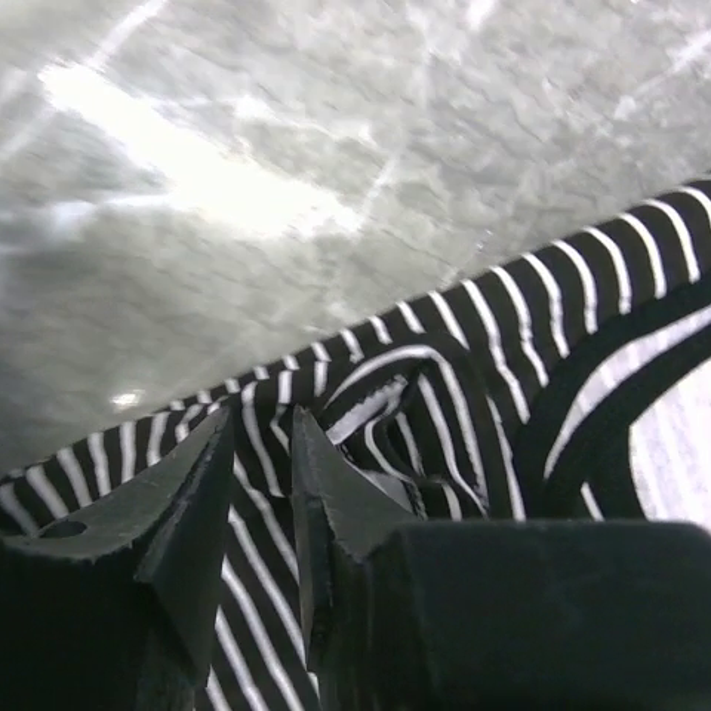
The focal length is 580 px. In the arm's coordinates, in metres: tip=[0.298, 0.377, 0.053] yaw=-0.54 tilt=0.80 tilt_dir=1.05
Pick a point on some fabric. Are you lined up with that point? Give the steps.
Fabric: at (495, 396)
Spot straight below the gripper: (266, 407)
Gap right in the picture ≈ 0.071 m
Gap up in the picture ≈ 0.003 m
Picture right, in the arm's axes = (cos(yaw), sin(yaw)) = (cos(-0.54), sin(-0.54)) = (0.858, -0.514)
Picture up, in the arm's axes = (-sin(yaw), cos(yaw)) = (0.514, 0.858)
Move = gap right × picture right + gap up × picture up = 0.071 × (0.858, -0.514) + 0.003 × (0.514, 0.858) = (0.062, -0.034) m
Goal = tip + move = (0.298, 0.377) + (0.062, -0.034) = (0.360, 0.343) m
Length of the move = √(0.062² + (-0.034)²) = 0.071 m
Lined up (within 0.02 m)? 0.071 ≥ 0.02, so no
